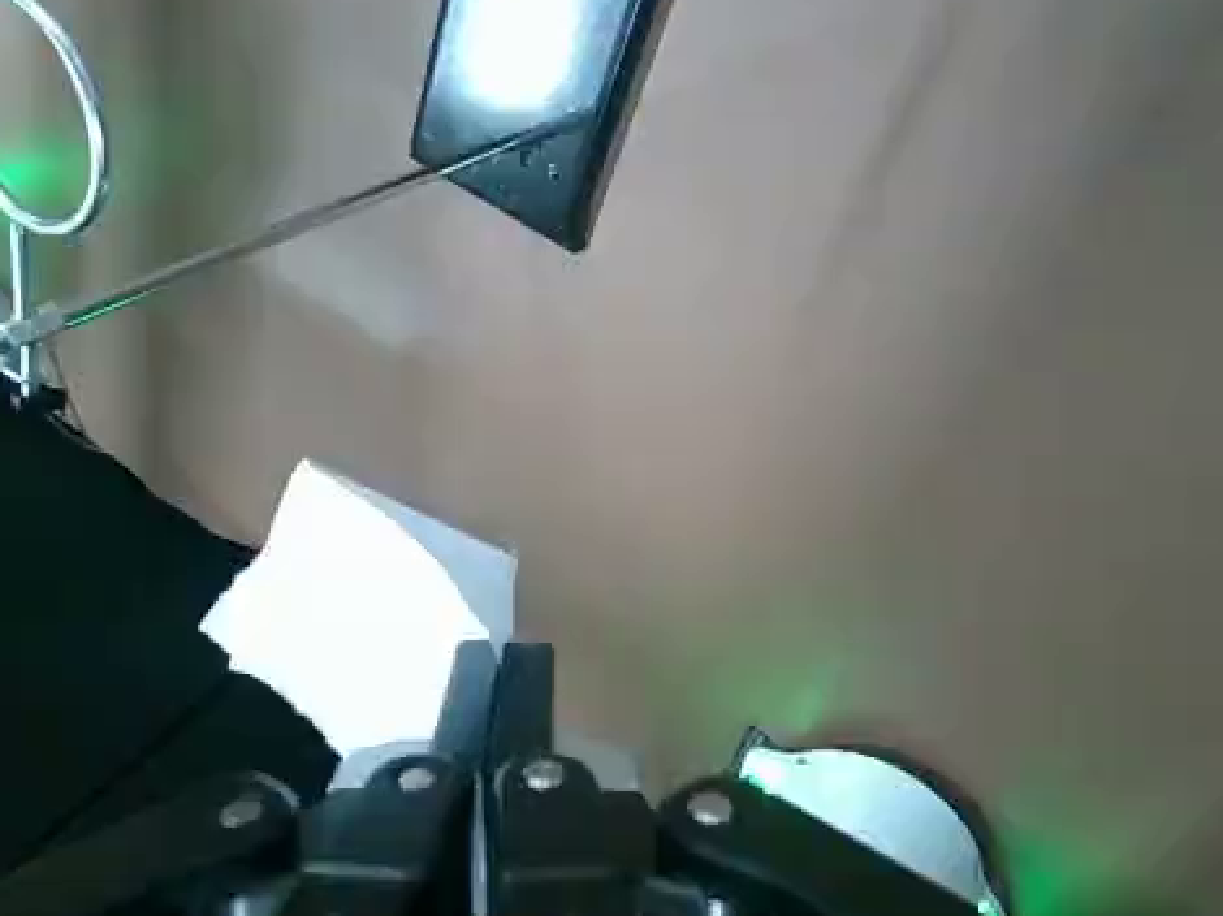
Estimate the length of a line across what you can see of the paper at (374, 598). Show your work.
Actual span: about 4.1 cm
Edge pixels: (303, 715), (426, 515)
Apparent span = sqrt((426 - 303)^2 + (715 - 515)^2) = 235 px
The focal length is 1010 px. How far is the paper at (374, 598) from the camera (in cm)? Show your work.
Distance from the camera = focal length * actual span / apparent span = 1010 * 4.1 / 235 = 17.6 cm
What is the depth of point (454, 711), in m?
0.12
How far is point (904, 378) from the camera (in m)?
0.55
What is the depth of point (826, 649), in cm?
65.1
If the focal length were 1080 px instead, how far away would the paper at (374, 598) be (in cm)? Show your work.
Distance from the camera = focal length * actual span / apparent span = 1080 * 4.1 / 235 = 18.8 cm
